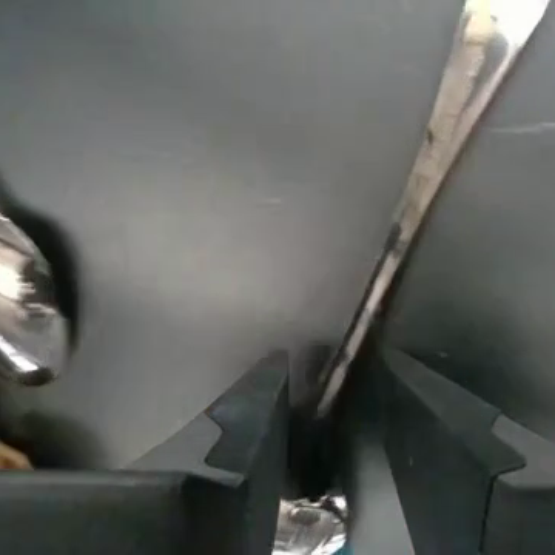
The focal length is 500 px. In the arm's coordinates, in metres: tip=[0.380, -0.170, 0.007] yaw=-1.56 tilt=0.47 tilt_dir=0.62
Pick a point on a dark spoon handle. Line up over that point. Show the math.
Dark spoon handle: at (427, 170)
Going straight down, the gripper lands at: (338, 364)
Offset right in the image ≈ 0.020 m
Offset up in the image ≈ 0.045 m
Image right, in the arm's axes = (cos(yaw), sin(yaw)) = (cos(-1.56), sin(-1.56)) = (0.011, -1.000)
Image up, in the arm's axes = (-sin(yaw), cos(yaw)) = (1.000, 0.011)
Move = offset right × image right + offset up × image up = 0.020 × (0.011, -1.000) + 0.045 × (1.000, 0.011) = (0.045, -0.020) m
Goal = tip + move = (0.380, -0.170) + (0.045, -0.020) = (0.425, -0.190) m
Distance to move = √(0.045² + (-0.020)²) = 0.049 m
Lined up before the move (within 0.02 m)? 0.049 ≥ 0.02, so no
